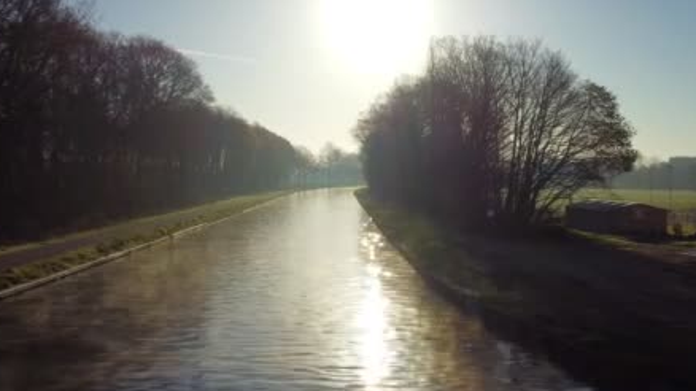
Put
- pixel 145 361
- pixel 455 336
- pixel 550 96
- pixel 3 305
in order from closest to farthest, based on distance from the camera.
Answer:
pixel 145 361 < pixel 455 336 < pixel 3 305 < pixel 550 96

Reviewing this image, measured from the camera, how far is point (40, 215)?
53.6 meters

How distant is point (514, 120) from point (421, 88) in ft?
36.4

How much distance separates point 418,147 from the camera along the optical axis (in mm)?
66764

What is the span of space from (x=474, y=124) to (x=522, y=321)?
37364 millimetres

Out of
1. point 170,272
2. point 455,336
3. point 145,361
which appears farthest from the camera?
point 170,272

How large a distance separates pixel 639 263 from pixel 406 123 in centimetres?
3659

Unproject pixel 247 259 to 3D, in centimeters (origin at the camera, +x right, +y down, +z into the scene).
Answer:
(-370, 236, 3256)

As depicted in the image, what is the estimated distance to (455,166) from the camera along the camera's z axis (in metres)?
54.6

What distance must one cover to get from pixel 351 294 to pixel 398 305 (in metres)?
2.26

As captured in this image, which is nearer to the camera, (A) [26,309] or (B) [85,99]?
(A) [26,309]

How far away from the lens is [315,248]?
38909 mm

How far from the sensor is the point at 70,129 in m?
61.2

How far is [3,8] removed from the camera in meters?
45.8

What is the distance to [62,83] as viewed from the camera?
57025 millimetres

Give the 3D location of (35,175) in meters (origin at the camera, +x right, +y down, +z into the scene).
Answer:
(-21.20, -1.35, 60.83)

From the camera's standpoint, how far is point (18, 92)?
158ft

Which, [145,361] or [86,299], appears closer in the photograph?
[145,361]

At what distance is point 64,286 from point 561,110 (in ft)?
118

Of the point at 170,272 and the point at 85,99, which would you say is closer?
the point at 170,272

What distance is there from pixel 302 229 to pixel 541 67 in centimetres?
1769

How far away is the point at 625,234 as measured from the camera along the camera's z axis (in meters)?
60.5

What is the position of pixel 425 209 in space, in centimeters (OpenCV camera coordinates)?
(568, 99, 6470)
